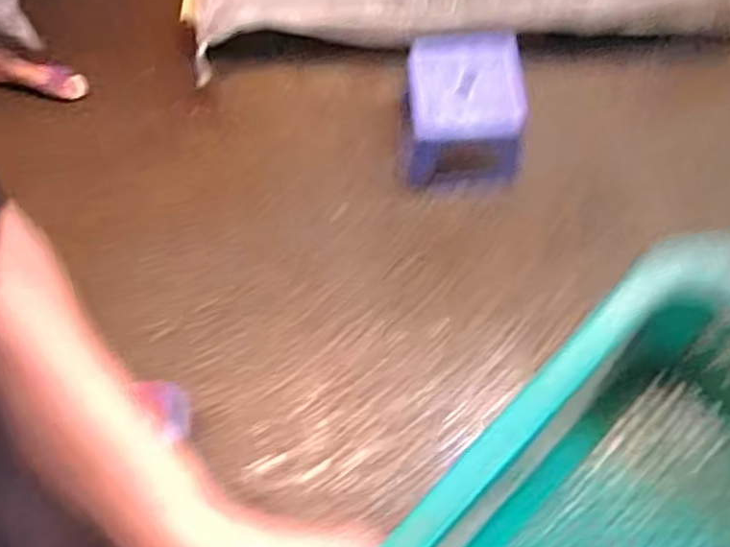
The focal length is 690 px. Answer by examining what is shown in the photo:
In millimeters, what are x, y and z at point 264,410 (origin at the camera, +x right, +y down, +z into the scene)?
(-196, 266, 1348)

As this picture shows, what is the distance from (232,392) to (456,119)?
70.5 centimetres

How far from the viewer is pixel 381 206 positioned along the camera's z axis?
153.1cm

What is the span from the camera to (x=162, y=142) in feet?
5.304

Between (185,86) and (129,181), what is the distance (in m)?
0.262

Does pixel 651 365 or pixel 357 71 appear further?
pixel 357 71

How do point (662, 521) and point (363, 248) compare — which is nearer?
point (662, 521)

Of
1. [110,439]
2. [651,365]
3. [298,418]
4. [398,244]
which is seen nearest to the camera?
[110,439]

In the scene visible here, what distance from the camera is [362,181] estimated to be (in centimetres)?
155.9

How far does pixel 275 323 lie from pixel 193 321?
6.64 inches

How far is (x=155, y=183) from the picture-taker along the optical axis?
1.590 metres

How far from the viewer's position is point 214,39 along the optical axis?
1.599 m

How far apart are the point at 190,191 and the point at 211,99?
0.228 m

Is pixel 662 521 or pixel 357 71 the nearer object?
pixel 662 521

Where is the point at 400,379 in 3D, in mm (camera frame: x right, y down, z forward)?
(69, 208, 1357)

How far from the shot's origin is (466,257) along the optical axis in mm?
1454

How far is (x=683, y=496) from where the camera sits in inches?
15.58

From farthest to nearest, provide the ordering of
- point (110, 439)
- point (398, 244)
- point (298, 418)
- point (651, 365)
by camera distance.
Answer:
point (398, 244)
point (298, 418)
point (651, 365)
point (110, 439)

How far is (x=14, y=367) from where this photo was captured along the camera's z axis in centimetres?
29.0

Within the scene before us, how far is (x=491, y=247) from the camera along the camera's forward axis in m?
1.477

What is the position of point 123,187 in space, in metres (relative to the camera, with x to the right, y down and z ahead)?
(-0.557, -0.198, 1.598)

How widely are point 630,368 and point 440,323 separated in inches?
39.38

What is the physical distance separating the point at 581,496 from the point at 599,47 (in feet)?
4.744
